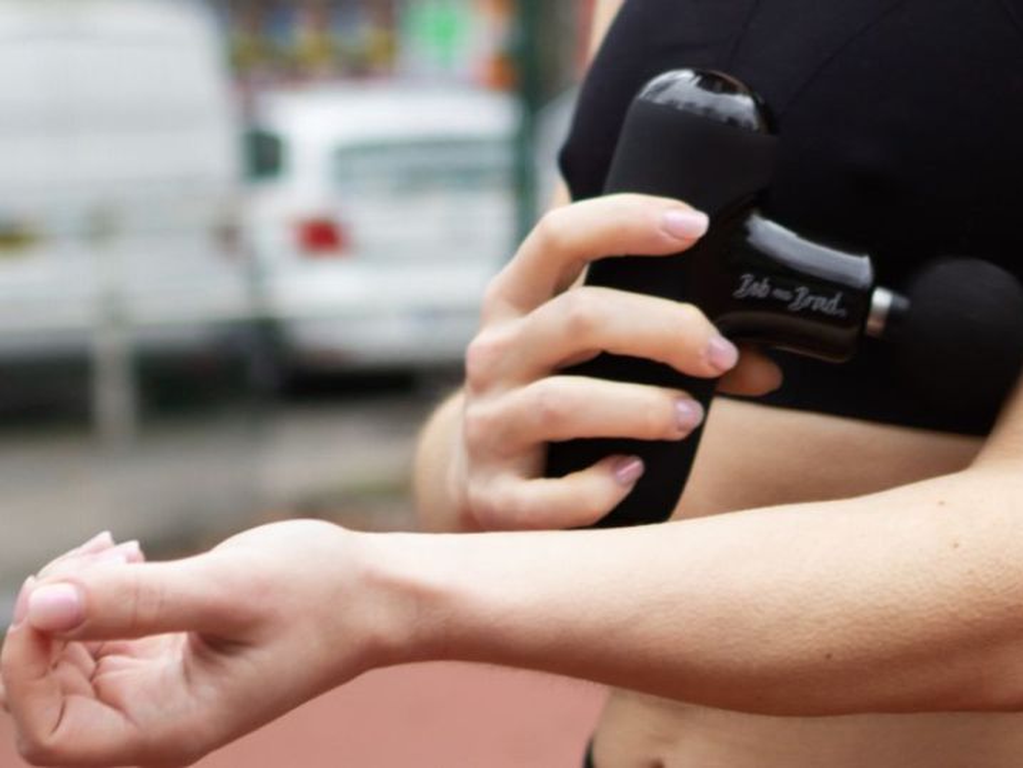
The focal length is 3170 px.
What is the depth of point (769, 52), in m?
0.915
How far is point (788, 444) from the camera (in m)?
0.915
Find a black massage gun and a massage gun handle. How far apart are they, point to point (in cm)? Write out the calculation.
Black massage gun: pixel (774, 281), depth: about 85.5 cm
Massage gun handle: pixel (704, 184), depth: about 84.4 cm
Gap across the image: about 3.2 cm
Depth gap = 85.5 - 84.4 = 1.1 cm
Straight-line distance = sqrt(gap across the image^2 + depth gap^2) = sqrt(3.2^2 + 1.1^2) = 3.4 cm
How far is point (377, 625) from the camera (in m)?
0.769
